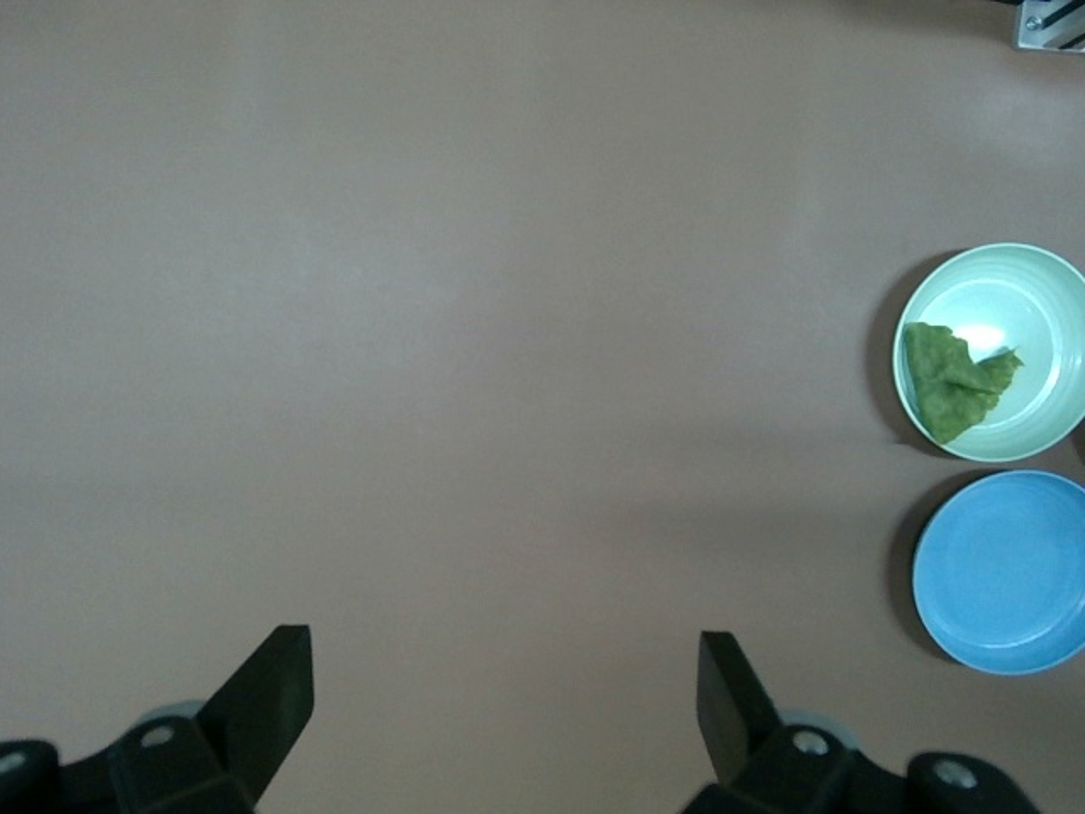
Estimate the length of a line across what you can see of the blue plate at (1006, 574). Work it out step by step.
Physical size ≈ 19.6 cm
Edge pixels: (997, 473), (997, 674)
Size in pixels = 674 - 473 = 201 px
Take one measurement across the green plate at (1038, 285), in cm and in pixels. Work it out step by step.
Physical size ≈ 20.1 cm
Edge pixels: (988, 245), (988, 462)
Size in pixels = 462 - 245 = 217 px
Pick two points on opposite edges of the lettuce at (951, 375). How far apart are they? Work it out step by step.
Physical size ≈ 9.1 cm
Edge pixels: (930, 432), (965, 340)
Size in pixels = √((965 - 930)² + (432 - 340)²) = 98 px
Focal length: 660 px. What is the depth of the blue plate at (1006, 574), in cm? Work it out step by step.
Depth = focal length · physical size / size in pixels = 660 · 19.6 / 201 = 64.4 cm
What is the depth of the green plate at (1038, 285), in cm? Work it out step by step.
Depth = focal length · physical size / size in pixels = 660 · 20.1 / 217 = 61.1 cm
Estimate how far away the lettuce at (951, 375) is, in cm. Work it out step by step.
Depth = focal length · physical size / size in pixels = 660 · 9.1 / 98 = 61.3 cm
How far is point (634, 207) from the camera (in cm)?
60.0
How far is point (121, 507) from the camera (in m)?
0.607
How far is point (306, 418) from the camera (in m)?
0.606
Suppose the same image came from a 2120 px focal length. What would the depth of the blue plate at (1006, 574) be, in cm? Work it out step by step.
Depth = focal length · physical size / size in pixels = 2120 · 19.6 / 201 = 206.7 cm
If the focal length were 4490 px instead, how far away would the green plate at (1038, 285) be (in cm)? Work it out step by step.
Depth = focal length · physical size / size in pixels = 4490 · 20.1 / 217 = 415.9 cm
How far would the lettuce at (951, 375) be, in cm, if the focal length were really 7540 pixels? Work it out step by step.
Depth = focal length · physical size / size in pixels = 7540 · 9.1 / 98 = 700.1 cm
